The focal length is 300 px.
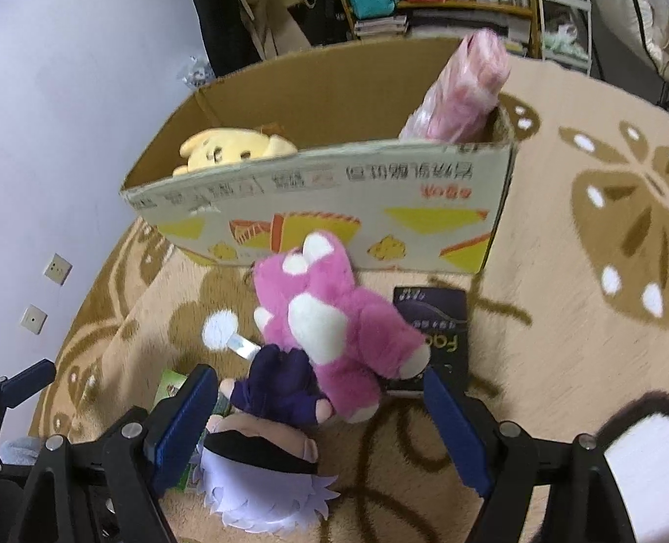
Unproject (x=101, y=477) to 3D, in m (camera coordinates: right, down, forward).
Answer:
(-0.062, 0.054, 0.048)

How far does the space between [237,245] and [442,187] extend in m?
0.147

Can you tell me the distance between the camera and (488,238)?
0.512 feet

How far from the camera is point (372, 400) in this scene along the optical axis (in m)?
0.147

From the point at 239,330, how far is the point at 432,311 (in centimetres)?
13.9

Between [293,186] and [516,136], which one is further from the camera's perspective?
[516,136]

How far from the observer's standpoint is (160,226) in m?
0.203

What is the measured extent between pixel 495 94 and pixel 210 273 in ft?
0.815

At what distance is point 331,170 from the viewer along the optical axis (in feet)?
0.429

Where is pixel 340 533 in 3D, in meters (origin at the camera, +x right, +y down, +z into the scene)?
(0.006, 0.150, 0.125)

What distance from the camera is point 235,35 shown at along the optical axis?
76.8 cm

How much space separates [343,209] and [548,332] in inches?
5.84

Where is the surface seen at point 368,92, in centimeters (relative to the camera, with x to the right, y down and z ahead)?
(3.0, -15.2, 22.3)

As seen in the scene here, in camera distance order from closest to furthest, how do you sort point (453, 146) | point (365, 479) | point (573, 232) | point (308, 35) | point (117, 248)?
1. point (453, 146)
2. point (365, 479)
3. point (573, 232)
4. point (117, 248)
5. point (308, 35)

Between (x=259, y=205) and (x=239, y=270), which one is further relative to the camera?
(x=239, y=270)

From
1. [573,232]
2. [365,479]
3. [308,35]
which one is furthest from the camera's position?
[308,35]

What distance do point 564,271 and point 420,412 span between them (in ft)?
0.459

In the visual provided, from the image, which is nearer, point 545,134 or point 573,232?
point 573,232

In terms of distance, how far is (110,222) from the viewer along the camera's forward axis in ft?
2.889

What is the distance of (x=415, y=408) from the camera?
159 millimetres

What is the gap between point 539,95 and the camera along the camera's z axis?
26.8 cm

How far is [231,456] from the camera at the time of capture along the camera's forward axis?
127 millimetres

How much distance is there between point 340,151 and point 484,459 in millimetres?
120
